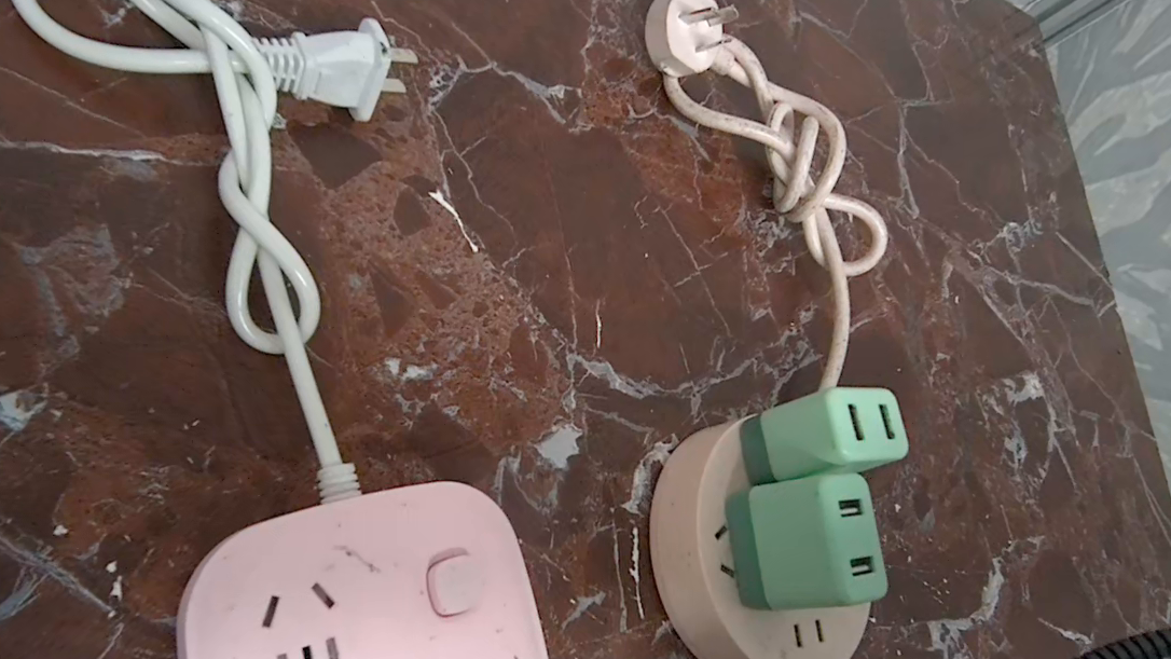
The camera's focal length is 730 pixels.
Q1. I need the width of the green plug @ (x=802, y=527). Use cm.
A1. 4.9

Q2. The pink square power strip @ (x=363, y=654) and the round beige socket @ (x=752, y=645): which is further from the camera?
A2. round beige socket

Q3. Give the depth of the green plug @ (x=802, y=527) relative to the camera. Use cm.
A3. 24.8

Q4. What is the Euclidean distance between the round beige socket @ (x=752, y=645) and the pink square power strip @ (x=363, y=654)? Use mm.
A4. 148

